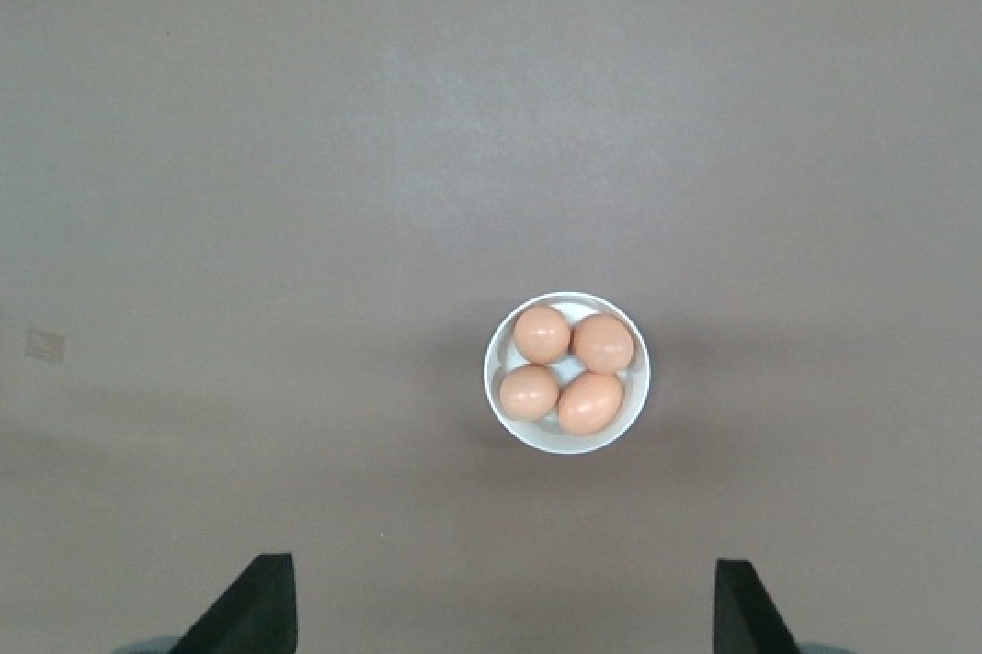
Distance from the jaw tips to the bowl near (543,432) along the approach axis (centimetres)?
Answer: Around 35.8 centimetres
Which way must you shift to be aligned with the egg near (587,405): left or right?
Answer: Right
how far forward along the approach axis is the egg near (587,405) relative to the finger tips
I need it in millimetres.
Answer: Around 344 millimetres
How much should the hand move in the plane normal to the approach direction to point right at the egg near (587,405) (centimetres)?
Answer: Right 3.5 centimetres and down 4.5 centimetres
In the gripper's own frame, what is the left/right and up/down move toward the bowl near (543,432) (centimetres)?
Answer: Right 0.3 centimetres and down 6.9 centimetres
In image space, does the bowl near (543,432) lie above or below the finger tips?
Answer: Above
